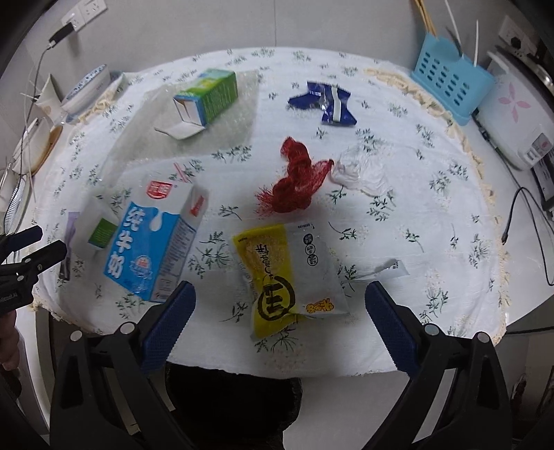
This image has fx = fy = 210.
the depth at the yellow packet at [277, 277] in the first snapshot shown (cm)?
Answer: About 17.8 cm
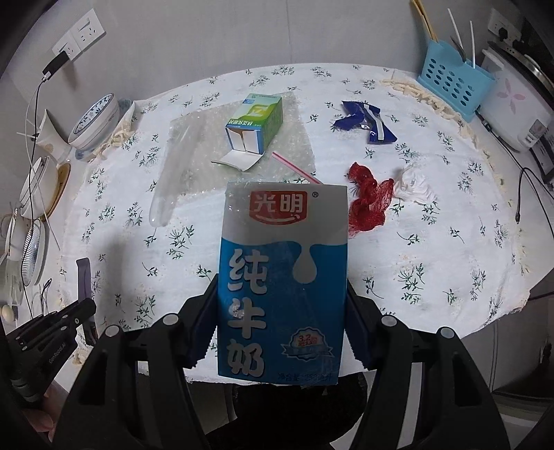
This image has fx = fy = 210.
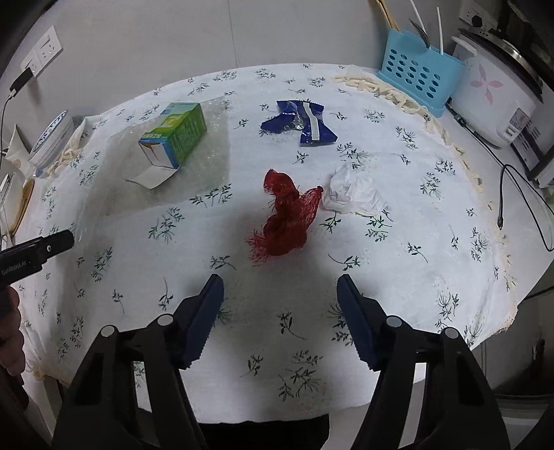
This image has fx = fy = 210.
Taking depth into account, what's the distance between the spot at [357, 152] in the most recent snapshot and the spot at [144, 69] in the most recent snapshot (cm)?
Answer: About 45.6 cm
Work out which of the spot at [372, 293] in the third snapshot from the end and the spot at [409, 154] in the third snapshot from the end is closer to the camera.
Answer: The spot at [372, 293] in the third snapshot from the end
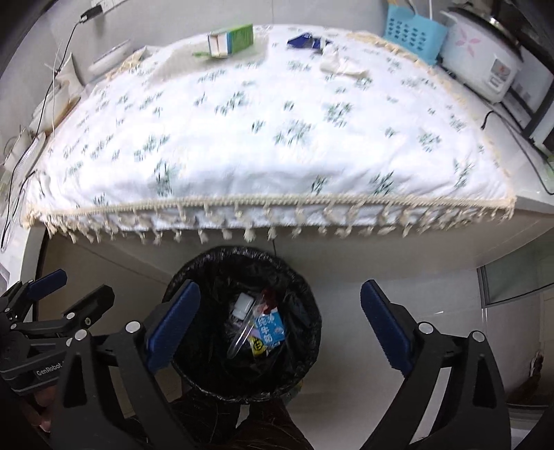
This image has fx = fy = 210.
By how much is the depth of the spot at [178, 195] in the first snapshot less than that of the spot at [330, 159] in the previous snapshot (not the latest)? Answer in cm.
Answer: 6.7 cm
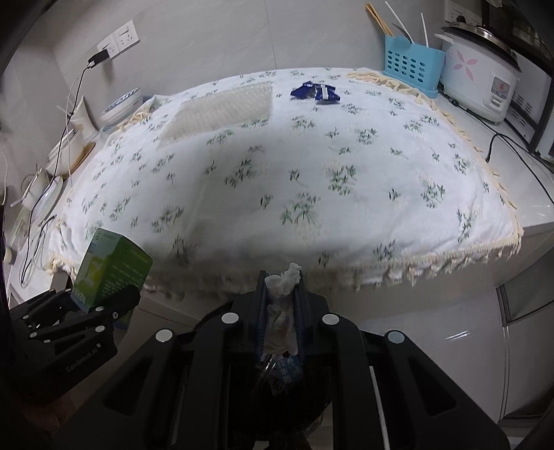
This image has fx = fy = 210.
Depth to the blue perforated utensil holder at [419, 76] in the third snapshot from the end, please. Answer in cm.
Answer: About 25.8 cm
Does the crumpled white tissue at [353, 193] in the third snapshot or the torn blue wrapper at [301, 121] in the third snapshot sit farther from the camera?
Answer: The torn blue wrapper
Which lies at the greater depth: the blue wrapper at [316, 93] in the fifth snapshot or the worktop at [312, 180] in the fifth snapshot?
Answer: The blue wrapper
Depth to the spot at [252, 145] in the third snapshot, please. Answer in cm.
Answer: About 24.8 cm
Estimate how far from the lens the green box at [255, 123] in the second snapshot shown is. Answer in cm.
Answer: About 22.9 cm
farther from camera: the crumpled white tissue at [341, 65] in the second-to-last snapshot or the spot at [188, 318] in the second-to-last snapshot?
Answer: The crumpled white tissue at [341, 65] in the second-to-last snapshot
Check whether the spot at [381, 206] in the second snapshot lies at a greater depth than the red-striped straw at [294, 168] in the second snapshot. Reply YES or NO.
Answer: NO
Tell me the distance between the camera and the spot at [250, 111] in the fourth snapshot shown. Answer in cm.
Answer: About 20.5 cm
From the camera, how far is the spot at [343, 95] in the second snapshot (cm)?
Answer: About 32.1 cm
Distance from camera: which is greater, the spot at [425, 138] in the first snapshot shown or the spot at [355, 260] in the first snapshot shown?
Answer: The spot at [425, 138] in the first snapshot shown
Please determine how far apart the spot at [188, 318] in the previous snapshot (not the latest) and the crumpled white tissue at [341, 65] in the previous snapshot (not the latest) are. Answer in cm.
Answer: About 33.1 cm
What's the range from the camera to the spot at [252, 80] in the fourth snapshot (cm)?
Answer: About 23.6 cm
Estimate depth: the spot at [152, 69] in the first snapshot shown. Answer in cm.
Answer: About 34.8 cm
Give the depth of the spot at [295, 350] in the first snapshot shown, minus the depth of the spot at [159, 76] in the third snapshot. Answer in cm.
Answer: -15.5 cm
